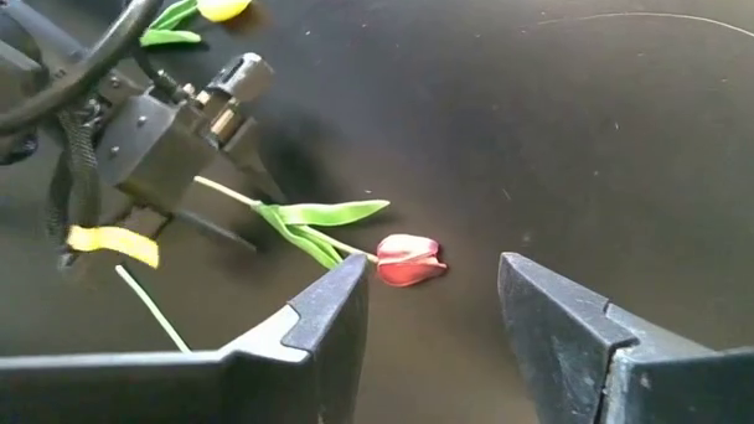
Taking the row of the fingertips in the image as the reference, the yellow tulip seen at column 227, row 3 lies above it.
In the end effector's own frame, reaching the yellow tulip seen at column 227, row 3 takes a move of 17.5 centimetres left, 9.8 centimetres up and 31.5 centimetres forward.
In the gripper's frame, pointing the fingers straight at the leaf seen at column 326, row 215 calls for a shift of 6.9 centimetres left and 5.9 centimetres down.
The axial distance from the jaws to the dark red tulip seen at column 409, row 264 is 14.2 centimetres.
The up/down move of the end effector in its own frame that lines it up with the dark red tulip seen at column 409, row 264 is 7.8 centimetres down.
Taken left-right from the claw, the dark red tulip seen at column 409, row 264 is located 0.7 centimetres left.
